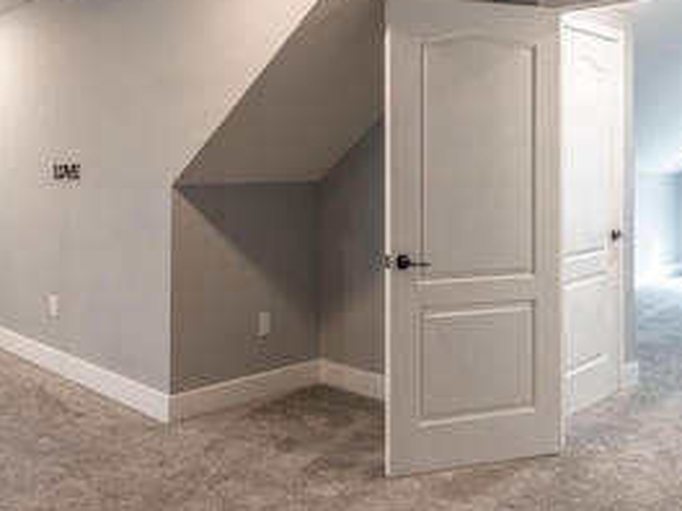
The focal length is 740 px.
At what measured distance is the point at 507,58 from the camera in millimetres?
3622

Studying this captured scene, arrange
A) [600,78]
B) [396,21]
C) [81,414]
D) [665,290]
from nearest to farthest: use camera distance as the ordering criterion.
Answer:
1. [396,21]
2. [81,414]
3. [600,78]
4. [665,290]

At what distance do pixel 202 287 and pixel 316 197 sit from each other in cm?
107

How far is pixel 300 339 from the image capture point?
4740 mm

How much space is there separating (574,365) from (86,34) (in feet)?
11.1

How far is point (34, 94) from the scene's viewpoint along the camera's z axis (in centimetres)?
461

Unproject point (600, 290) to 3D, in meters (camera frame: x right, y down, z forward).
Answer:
(1.41, 0.17, 4.78)

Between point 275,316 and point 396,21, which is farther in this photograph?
point 275,316

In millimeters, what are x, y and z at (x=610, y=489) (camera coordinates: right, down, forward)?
(1070, 961, 3604)

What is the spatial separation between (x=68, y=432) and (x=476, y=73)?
2633 millimetres

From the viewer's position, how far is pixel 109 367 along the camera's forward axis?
14.0 feet

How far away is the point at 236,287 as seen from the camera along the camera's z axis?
427 centimetres

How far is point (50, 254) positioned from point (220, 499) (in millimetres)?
2285

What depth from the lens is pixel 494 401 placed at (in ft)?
12.3

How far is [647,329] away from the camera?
23.0 ft

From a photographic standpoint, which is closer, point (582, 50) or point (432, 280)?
point (432, 280)

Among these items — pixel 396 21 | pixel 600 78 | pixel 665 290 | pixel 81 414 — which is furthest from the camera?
pixel 665 290

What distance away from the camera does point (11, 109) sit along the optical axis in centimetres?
483

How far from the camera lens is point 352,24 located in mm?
3417

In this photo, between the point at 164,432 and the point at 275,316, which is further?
the point at 275,316

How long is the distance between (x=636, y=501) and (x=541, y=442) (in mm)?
505

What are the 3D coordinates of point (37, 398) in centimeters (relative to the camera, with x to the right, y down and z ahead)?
(-176, 84, 412)

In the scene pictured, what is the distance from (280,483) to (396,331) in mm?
824
